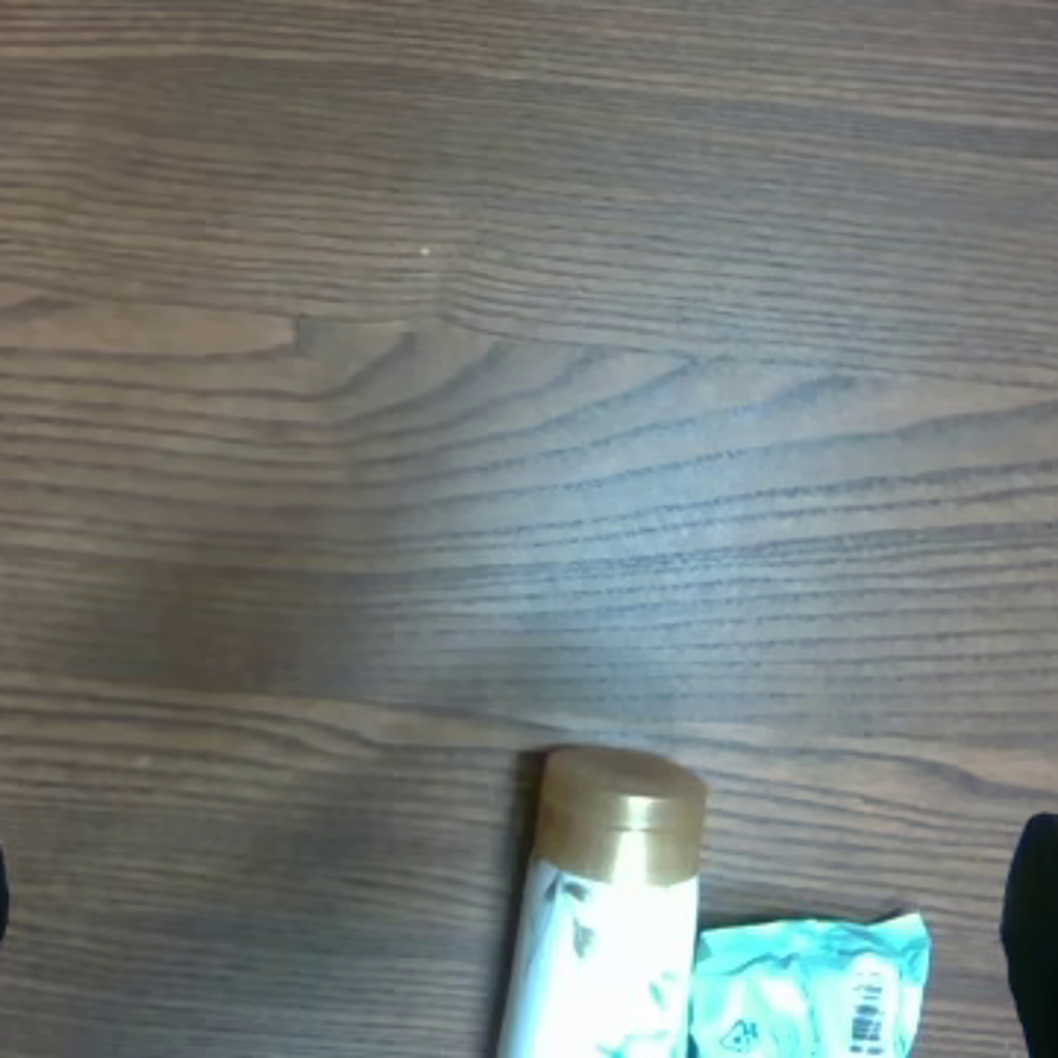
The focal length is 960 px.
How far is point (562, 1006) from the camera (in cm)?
26.0
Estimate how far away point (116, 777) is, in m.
0.300
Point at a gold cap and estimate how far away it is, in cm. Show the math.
Location: (621, 803)
Edge pixels: (541, 806), (702, 826)
Apparent size = √((702 − 541)² + (826 − 806)²) = 162 px
Physical size ≈ 4.5 cm
Depth = focal length × physical size ÷ apparent size = 960 × 4.5 ÷ 162 = 26.7 cm
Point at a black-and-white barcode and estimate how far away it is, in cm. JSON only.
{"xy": [871, 1015], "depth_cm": 28.5}
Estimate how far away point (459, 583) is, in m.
0.308
